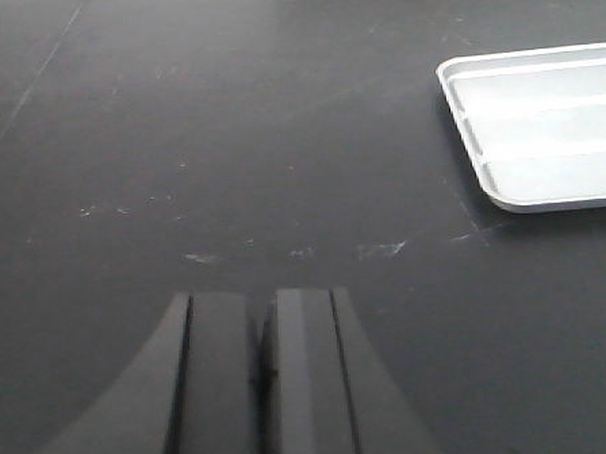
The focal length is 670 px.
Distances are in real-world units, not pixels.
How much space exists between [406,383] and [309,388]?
0.182m

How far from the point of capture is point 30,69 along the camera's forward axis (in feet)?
1.651

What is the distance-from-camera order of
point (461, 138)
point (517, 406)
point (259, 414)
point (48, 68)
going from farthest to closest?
1. point (48, 68)
2. point (461, 138)
3. point (517, 406)
4. point (259, 414)

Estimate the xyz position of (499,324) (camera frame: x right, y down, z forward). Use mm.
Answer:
(79, 39, 278)

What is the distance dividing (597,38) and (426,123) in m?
0.144

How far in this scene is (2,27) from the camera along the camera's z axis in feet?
1.900

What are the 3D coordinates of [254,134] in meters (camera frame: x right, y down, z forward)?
(-0.029, -0.056, 0.399)

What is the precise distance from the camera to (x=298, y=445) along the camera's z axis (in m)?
0.079

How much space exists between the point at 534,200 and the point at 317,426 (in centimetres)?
26.9

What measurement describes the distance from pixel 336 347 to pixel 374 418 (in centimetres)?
1.4

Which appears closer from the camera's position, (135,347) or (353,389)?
(353,389)

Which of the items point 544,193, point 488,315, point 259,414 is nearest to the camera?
point 259,414

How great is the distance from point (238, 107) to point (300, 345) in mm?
344

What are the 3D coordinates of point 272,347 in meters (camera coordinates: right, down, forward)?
(-0.004, 0.017, 0.098)

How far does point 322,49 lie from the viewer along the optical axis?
47.4 centimetres

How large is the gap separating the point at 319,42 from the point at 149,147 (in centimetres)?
16.0

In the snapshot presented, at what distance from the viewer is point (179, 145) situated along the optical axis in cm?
39.8

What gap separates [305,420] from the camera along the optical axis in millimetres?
83

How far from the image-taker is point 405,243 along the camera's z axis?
1.039 ft

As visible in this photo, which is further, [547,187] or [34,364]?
[547,187]

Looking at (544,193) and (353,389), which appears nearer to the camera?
(353,389)

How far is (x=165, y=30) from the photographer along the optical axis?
532 mm

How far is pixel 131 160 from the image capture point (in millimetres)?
392
